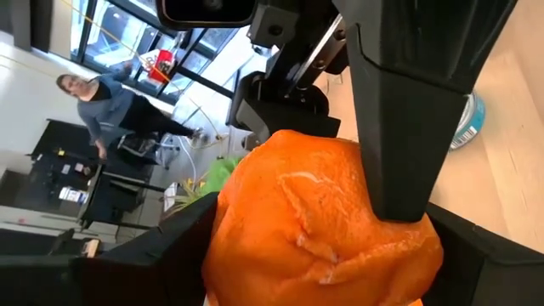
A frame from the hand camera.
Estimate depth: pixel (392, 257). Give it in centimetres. approx. 6.3 centimetres
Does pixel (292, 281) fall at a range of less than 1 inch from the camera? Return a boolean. false
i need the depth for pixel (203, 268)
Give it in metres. approx. 0.079 metres
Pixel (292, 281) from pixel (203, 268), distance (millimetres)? approx. 29 millimetres
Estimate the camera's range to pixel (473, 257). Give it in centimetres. approx. 6.2 centimetres
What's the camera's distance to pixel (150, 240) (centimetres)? approx. 6.8 centimetres
